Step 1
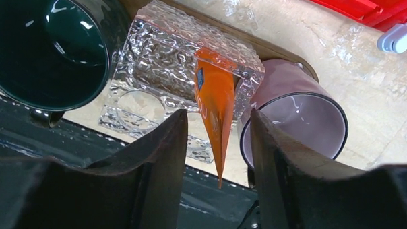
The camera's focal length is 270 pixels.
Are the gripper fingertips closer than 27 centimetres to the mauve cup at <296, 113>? yes
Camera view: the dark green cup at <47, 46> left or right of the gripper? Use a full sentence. In the photo, the dark green cup at <47, 46> is found to the left of the gripper.
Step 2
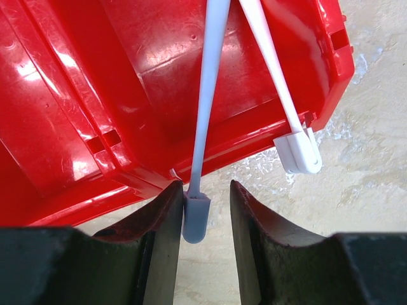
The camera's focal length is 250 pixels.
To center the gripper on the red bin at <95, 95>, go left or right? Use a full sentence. The red bin at <95, 95> lies to the gripper's left.
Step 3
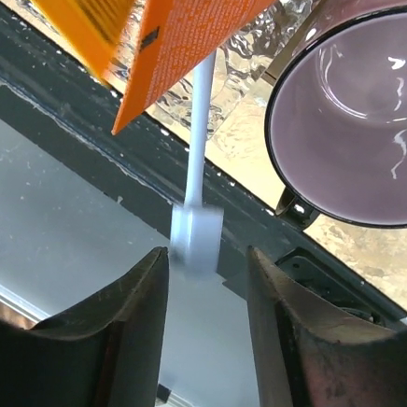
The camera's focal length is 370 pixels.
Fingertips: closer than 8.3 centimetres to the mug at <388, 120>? no
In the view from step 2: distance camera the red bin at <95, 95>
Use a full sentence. Looking through the camera, the red bin at <95, 95> is about 11 centimetres away.
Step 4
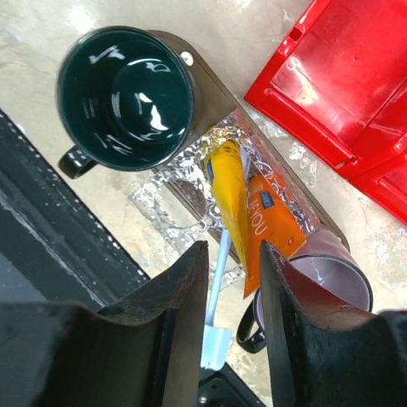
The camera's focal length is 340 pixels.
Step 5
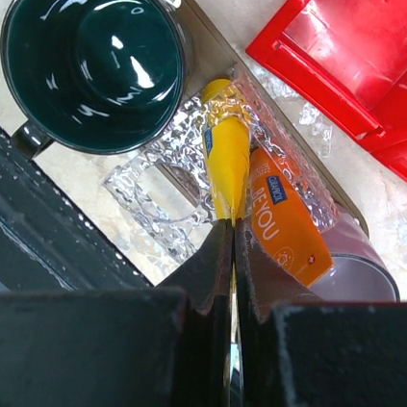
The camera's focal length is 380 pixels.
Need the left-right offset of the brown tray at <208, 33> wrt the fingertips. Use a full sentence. To line the gripper up with the brown tray at <208, 33>, it needs to move 2 centimetres to the left.
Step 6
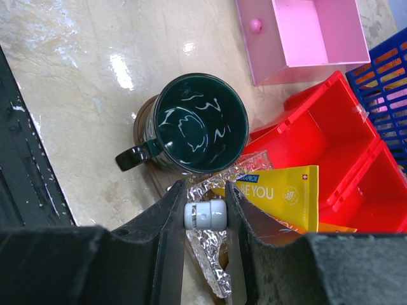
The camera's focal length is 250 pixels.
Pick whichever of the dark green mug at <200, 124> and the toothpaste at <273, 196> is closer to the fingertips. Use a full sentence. Of the dark green mug at <200, 124> and the toothpaste at <273, 196>, the fingers are closer to the toothpaste.
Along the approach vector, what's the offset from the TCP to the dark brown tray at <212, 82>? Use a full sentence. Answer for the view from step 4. The axial distance from the jaws to the dark brown tray at <212, 82> is 19 centimetres.
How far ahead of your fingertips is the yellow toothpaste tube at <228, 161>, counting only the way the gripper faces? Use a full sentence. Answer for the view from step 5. The along-axis distance from the fingertips to the yellow toothpaste tube at <228, 161> works out to 3 centimetres.
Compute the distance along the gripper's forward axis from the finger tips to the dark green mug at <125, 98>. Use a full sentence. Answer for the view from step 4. The forward offset of the dark green mug at <125, 98> from the gripper's fingertips along the tool axis is 17 centimetres.
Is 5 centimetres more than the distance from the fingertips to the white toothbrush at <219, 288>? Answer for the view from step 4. no
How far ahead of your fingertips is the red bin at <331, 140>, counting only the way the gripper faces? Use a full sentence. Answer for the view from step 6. The along-axis distance from the fingertips to the red bin at <331, 140> works out to 20 centimetres.
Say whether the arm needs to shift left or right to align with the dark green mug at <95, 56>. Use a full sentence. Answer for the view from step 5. Horizontally, the dark green mug at <95, 56> is offset from the gripper to the left.
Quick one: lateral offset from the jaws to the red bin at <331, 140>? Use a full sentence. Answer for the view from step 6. The side offset from the fingertips to the red bin at <331, 140> works out to 20 centimetres to the right.
